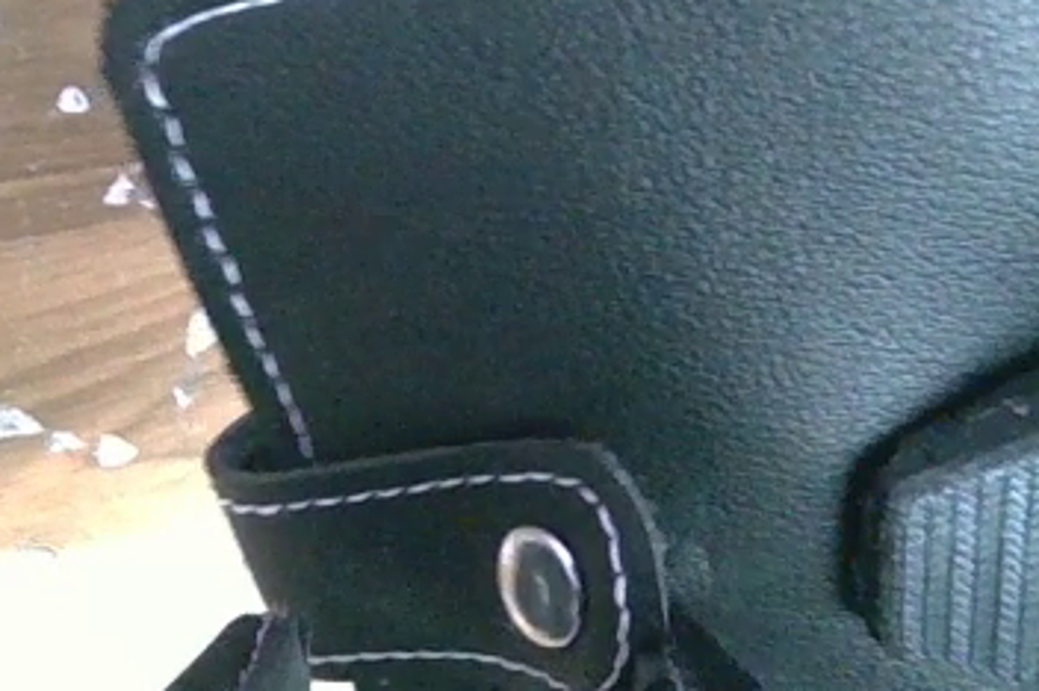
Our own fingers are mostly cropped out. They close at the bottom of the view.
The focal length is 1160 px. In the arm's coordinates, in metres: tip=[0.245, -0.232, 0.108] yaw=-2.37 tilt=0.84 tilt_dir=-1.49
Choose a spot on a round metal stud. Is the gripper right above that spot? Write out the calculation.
Round metal stud: pixel (535, 568)
Where the gripper would land: (459, 684)
Offset right in the image ~ -0.005 m, ignoring height (the point only appears right of the landing spot because of the viewpoint)
Offset up in the image ~ 0.011 m
Image right, in the arm's axes = (cos(yaw), sin(yaw)) = (cos(-2.37), sin(-2.37)) = (-0.717, -0.697)
Image up, in the arm's axes = (-sin(yaw), cos(yaw)) = (0.697, -0.717)
Move = offset right * image right + offset up * image up = -0.005 * (-0.717, -0.697) + 0.011 * (0.697, -0.717) = (0.011, -0.004) m
New position = tip + move = (0.245, -0.232) + (0.011, -0.004) = (0.256, -0.236) m
Length of the move = sqrt(0.011**2 + (-0.004)**2) = 0.012 m
Lined up (within 0.02 m)? 0.012 < 0.02, so yes
